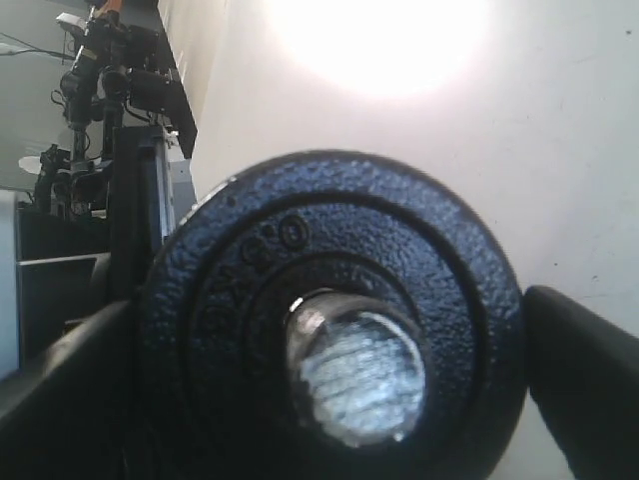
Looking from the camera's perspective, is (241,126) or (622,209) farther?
(241,126)

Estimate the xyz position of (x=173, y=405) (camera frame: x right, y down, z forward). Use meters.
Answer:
(-0.028, 0.035, 0.095)

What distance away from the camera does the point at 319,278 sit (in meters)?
0.097

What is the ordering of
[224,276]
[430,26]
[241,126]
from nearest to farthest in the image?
[224,276] < [430,26] < [241,126]

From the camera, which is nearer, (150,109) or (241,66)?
(241,66)

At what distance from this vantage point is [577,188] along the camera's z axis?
19.6 centimetres

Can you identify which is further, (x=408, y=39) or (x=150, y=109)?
(x=150, y=109)

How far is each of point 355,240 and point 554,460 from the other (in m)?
0.152

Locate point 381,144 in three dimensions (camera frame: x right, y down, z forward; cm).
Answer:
(4.3, -5.1, 33.6)

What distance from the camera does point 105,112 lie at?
130.9 centimetres

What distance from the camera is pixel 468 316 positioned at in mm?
99

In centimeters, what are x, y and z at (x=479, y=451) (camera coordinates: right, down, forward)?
(3.2, 4.6, 10.0)

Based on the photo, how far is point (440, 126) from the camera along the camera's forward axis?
0.916ft

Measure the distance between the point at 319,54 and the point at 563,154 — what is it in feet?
0.988

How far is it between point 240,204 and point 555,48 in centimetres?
18.2

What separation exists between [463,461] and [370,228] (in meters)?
0.050

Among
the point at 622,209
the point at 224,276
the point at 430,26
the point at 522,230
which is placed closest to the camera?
the point at 224,276

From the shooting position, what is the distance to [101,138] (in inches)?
54.32

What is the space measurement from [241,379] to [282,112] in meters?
0.465

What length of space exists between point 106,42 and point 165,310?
54.15 inches

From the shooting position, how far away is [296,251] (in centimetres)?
9.6

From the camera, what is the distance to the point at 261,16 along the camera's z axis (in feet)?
2.174

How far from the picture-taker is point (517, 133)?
0.227 metres
